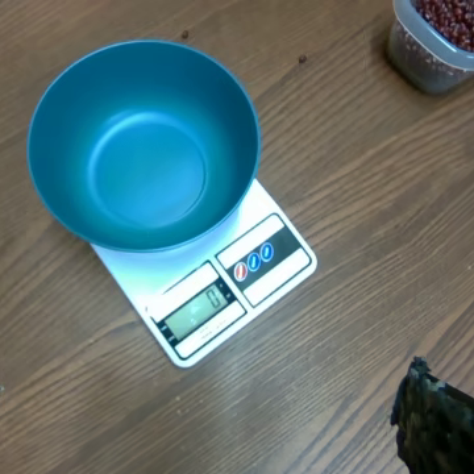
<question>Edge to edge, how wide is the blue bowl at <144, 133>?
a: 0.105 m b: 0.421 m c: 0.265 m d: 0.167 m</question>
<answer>d</answer>
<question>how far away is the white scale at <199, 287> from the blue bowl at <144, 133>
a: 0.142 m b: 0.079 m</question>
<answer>a</answer>
